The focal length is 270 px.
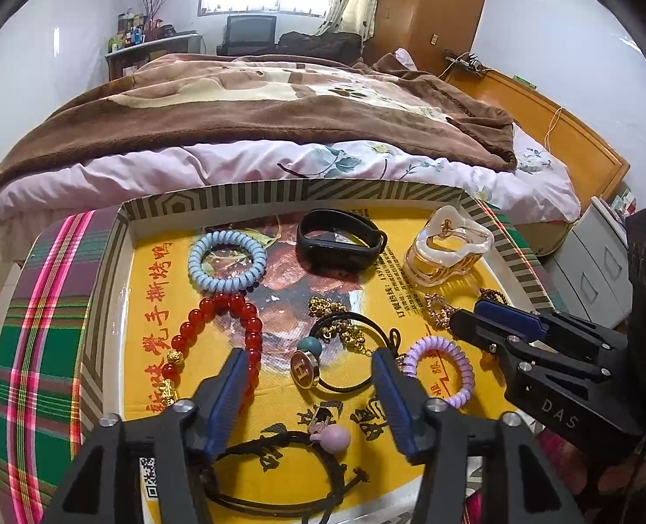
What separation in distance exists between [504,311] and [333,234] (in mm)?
143

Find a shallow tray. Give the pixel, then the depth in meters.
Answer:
[162,204], 0.174 meters

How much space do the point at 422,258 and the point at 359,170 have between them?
0.295 metres

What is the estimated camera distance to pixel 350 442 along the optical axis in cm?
11.4

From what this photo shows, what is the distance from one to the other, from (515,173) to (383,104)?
1.588ft

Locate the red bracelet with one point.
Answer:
(228,322)

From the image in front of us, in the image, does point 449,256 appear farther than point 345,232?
No

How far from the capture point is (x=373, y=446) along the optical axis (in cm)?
11.4

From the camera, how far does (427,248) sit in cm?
17.4

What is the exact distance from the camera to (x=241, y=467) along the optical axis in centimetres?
9.6

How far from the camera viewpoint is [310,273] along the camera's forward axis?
0.182 meters

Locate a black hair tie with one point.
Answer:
[359, 348]

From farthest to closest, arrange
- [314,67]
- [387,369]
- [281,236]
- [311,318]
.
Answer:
[314,67] > [281,236] > [311,318] > [387,369]

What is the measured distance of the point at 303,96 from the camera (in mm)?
642

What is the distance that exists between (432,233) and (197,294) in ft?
0.556

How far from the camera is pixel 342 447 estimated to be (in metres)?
0.104

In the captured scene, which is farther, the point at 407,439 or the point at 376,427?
the point at 376,427

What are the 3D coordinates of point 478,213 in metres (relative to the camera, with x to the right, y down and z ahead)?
(0.160, -0.053, 0.241)

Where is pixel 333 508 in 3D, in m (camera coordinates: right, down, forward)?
(0.007, 0.116, 0.087)

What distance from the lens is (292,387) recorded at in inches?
5.08
